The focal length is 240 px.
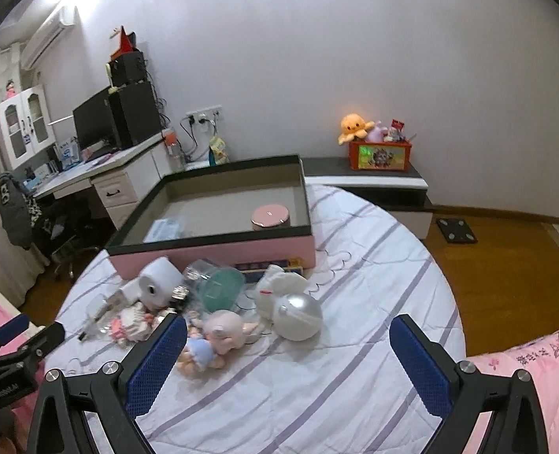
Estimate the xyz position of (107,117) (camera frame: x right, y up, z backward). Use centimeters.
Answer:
(-116.2, 77.2, -122.0)

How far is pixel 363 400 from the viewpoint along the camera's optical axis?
0.146m

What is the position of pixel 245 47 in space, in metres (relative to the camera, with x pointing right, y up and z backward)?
(-0.197, 1.021, -1.088)

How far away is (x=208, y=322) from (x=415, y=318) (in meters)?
0.198

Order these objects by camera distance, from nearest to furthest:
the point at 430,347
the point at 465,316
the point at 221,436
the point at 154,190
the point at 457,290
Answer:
the point at 430,347 → the point at 221,436 → the point at 154,190 → the point at 465,316 → the point at 457,290

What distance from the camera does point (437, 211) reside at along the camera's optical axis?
1473mm

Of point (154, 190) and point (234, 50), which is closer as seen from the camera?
point (154, 190)

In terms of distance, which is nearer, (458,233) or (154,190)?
(154,190)

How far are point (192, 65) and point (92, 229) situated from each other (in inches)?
58.39

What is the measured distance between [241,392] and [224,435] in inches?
1.67

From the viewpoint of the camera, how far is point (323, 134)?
1.351 metres

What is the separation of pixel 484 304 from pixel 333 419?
124.4 cm

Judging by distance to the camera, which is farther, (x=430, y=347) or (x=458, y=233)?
(x=458, y=233)

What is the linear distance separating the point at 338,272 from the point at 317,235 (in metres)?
0.073

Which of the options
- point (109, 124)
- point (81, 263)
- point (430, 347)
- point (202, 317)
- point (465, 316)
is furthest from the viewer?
point (81, 263)

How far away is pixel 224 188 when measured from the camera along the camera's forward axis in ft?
1.552

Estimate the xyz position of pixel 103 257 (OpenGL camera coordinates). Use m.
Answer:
(-0.323, -0.048, -0.357)

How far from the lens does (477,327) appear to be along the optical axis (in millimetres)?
774

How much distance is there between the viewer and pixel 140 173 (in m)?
1.152

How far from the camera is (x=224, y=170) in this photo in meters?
0.455

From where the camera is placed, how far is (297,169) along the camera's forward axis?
0.449 meters

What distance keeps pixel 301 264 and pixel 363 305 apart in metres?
0.082

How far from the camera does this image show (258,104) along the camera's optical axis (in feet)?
4.253
